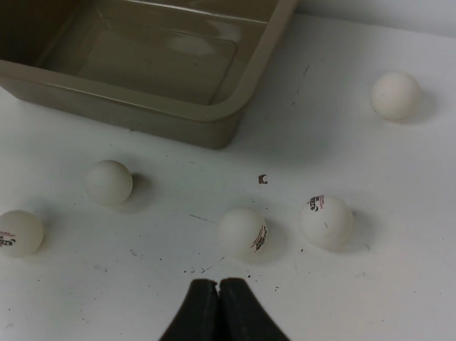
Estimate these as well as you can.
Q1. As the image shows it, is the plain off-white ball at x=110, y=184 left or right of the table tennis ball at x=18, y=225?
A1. right

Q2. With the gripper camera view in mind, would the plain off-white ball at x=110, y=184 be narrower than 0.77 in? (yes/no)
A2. no

